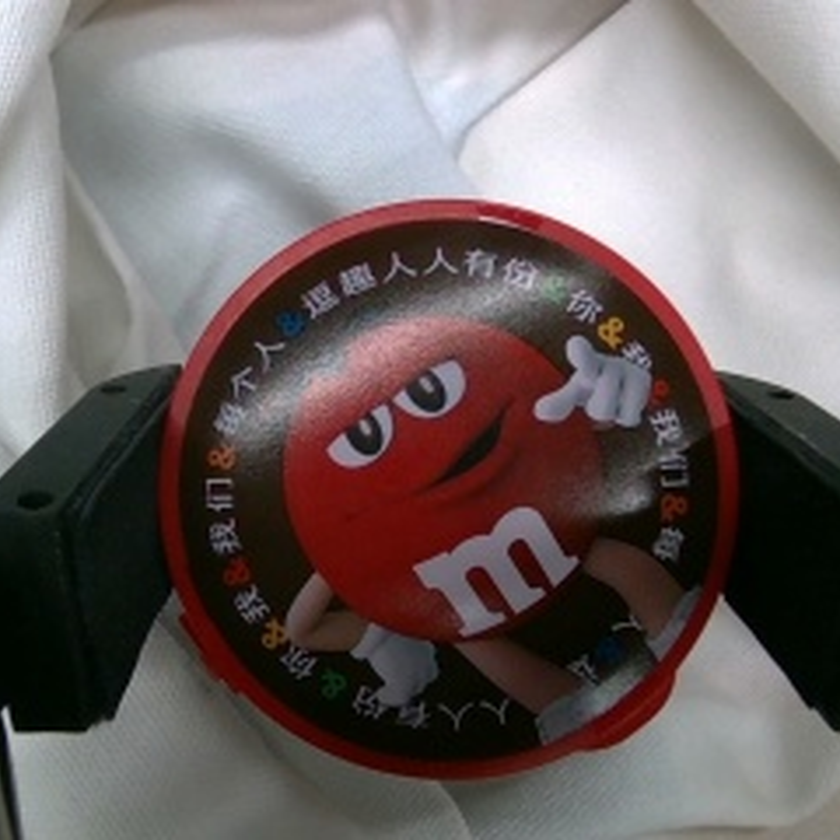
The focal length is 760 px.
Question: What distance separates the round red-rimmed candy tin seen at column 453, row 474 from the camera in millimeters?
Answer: 87

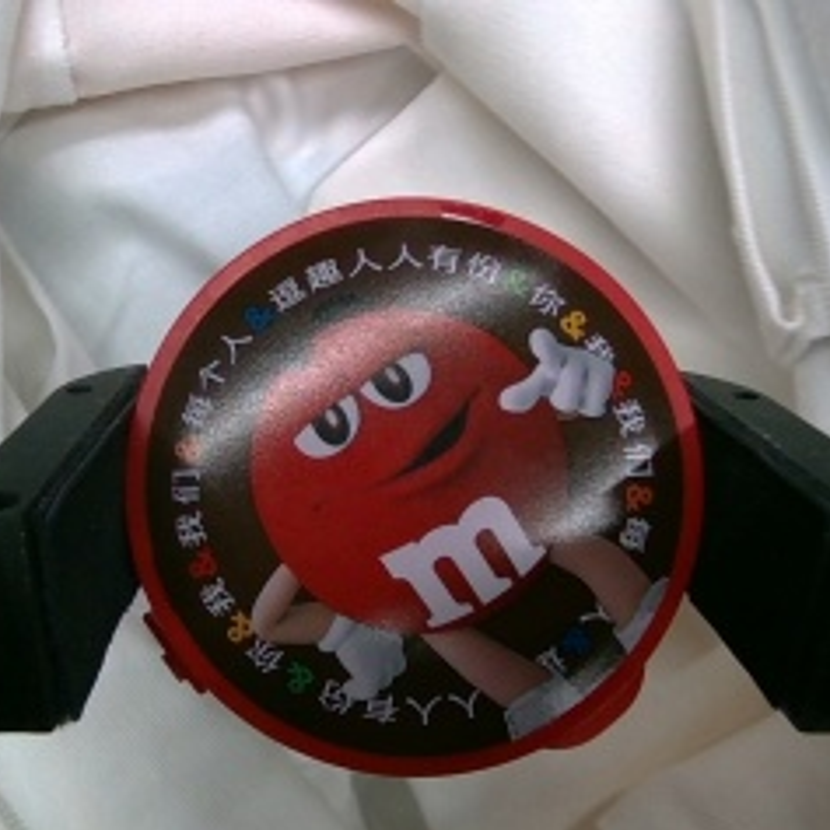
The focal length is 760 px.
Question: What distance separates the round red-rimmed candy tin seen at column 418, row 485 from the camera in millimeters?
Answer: 87

